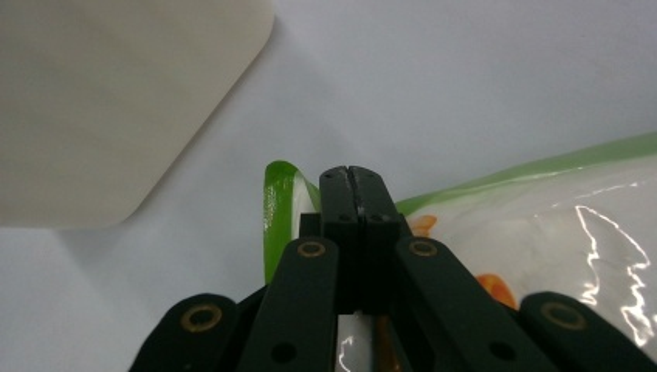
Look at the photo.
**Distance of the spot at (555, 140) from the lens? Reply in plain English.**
The z-distance from the camera to the spot at (555, 140) is 11.3 centimeters.

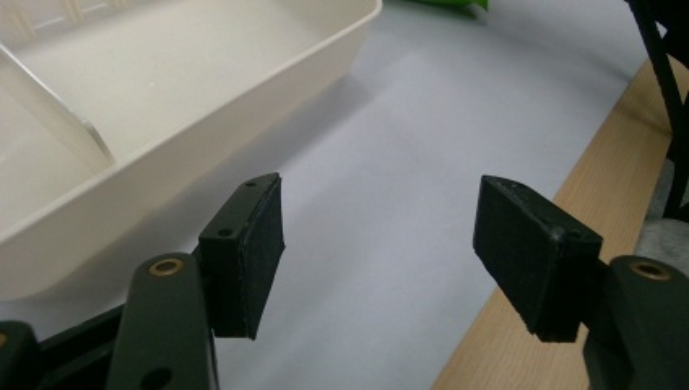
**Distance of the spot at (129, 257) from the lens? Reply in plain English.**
The z-distance from the camera to the spot at (129, 257) is 14.5 centimeters.

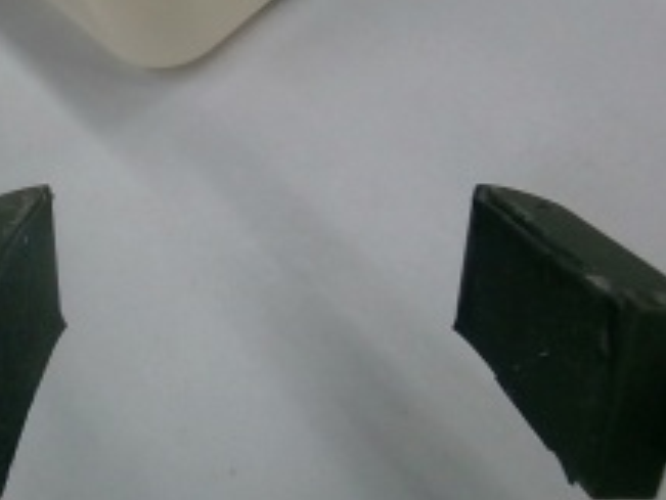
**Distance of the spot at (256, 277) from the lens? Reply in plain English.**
The z-distance from the camera to the spot at (256, 277) is 16.5 centimeters.

